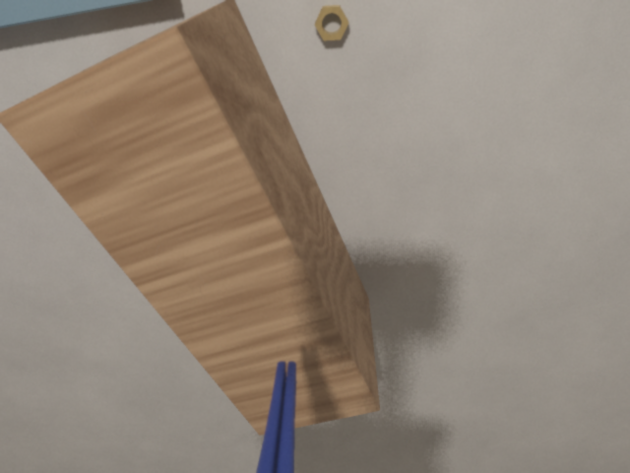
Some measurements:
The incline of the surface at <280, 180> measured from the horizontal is 90 deg.
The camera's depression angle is 56 deg.
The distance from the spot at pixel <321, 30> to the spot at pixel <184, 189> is 95 mm.
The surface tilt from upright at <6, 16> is 90 deg.
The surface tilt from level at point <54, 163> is 0 deg.
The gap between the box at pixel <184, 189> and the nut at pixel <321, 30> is 29 mm.
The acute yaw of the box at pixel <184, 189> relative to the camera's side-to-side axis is 68 deg.
